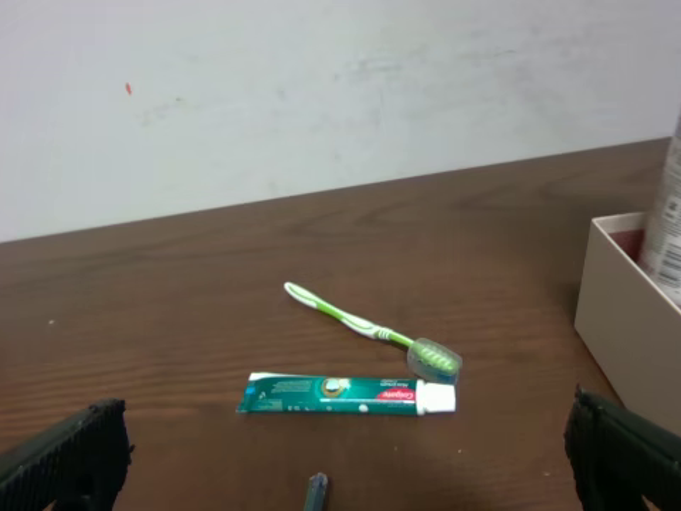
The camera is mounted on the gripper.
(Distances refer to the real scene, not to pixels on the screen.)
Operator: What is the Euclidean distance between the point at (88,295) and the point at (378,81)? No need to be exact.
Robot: 0.40m
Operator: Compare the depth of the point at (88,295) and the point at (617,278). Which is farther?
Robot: The point at (88,295)
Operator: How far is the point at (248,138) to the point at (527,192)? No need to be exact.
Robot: 0.34m
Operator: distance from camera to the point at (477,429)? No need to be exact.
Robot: 0.28m
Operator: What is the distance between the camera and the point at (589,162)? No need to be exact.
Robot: 0.59m
